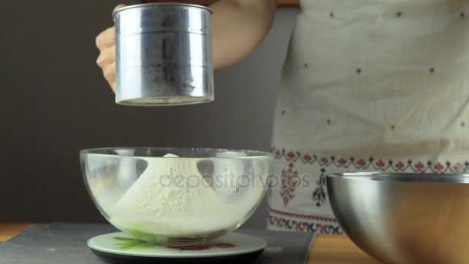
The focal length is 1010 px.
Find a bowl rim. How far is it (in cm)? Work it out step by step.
Position in the image: (169, 150)
Endpoints: (79, 151), (272, 154)
Apparent size = √((272 - 79)² + (154 - 151)²) = 193 px
Actual size ≈ 22.1 cm
Distance = focal length · actual size / apparent size = 1010 · 22.1 / 193 = 115.7 cm
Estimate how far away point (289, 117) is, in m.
1.700
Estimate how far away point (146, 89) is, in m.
1.092
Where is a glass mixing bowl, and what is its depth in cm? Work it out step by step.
Position in the image: (176, 191)
Endpoints: (86, 186), (264, 192)
Apparent size = √((264 - 86)² + (192 - 186)²) = 178 px
Actual size ≈ 19.3 cm
Distance = focal length · actual size / apparent size = 1010 · 19.3 / 178 = 109.5 cm
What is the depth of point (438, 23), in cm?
160.8
